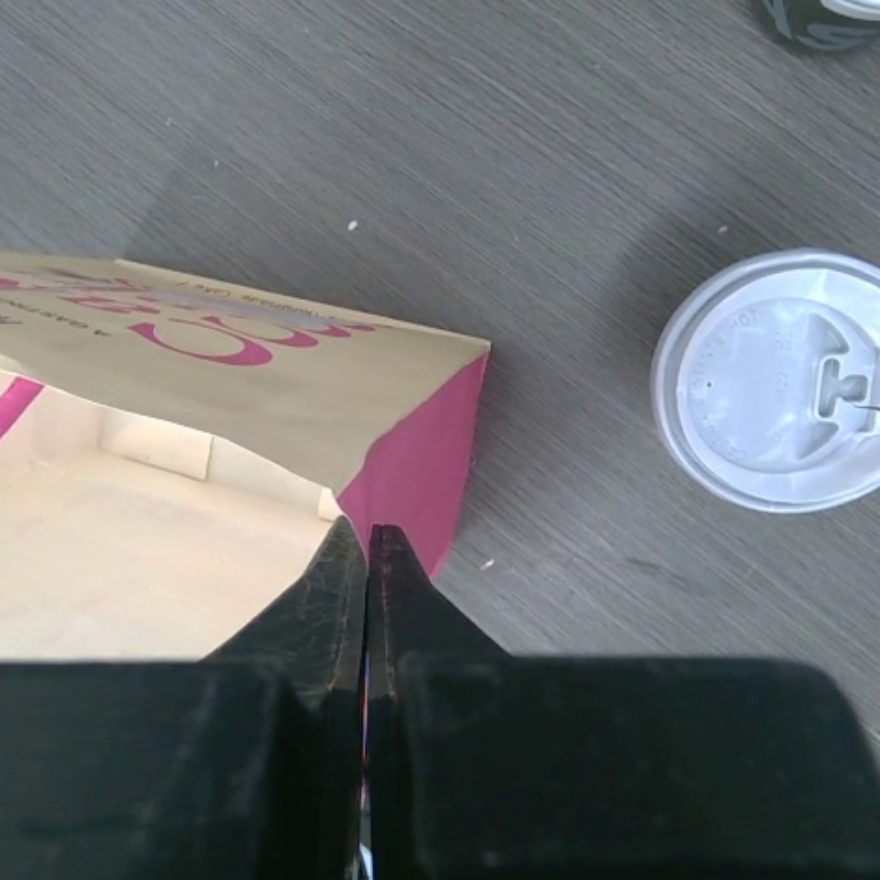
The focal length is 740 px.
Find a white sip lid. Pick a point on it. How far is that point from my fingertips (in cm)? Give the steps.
Where the fingertips would meet: at (367, 537), depth ≈ 14.9 cm
White sip lid: at (800, 375), depth ≈ 24.3 cm
Forward = object depth − fingertip depth = 24.3 − 14.9 = 9.4 cm
Right of the fingertips ≈ 14.3 cm
Down from the fingertips ≈ -4.2 cm
Total distance = √(forward² + right² + down²) = √(9.4² + 14.3² + (-4.2)²) = 17.6 cm
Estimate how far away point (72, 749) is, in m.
0.032
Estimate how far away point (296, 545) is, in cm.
34.2
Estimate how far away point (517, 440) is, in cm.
36.7
